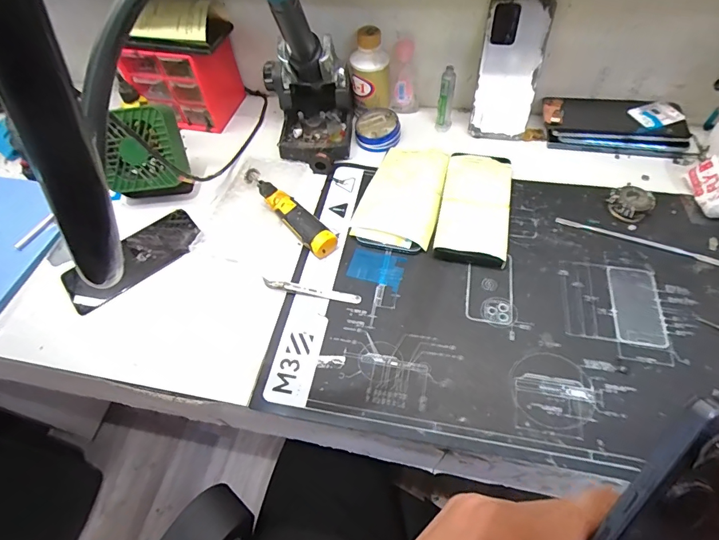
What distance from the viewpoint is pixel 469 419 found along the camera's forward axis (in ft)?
1.212

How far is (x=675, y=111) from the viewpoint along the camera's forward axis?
0.531 m

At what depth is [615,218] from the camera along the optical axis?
483 mm

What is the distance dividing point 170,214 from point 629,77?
0.619 metres

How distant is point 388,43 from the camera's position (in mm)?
550

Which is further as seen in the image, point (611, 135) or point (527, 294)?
point (611, 135)

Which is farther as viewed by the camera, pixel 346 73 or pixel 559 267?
pixel 346 73

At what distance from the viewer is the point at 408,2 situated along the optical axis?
515mm

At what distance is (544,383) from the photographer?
0.384m

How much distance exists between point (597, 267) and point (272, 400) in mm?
369

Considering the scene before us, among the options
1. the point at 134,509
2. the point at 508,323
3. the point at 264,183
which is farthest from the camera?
the point at 134,509

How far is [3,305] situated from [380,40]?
1.743 feet

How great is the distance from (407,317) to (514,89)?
337 millimetres

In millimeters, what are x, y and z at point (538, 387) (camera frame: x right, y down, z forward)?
(166, 109, 381)

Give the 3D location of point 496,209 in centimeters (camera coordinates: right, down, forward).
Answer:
(16.0, -7.0, 48.0)

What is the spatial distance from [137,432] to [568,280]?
1108mm

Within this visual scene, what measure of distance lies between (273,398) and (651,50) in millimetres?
601

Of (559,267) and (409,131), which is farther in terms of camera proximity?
(409,131)

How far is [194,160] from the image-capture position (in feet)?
1.812

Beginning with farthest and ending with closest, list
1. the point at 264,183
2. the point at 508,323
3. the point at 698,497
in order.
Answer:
the point at 264,183 → the point at 508,323 → the point at 698,497

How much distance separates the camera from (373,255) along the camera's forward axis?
1.557 ft

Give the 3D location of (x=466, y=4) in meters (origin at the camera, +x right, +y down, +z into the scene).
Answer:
(0.131, -0.325, 0.507)

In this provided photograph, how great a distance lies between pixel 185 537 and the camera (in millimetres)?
410
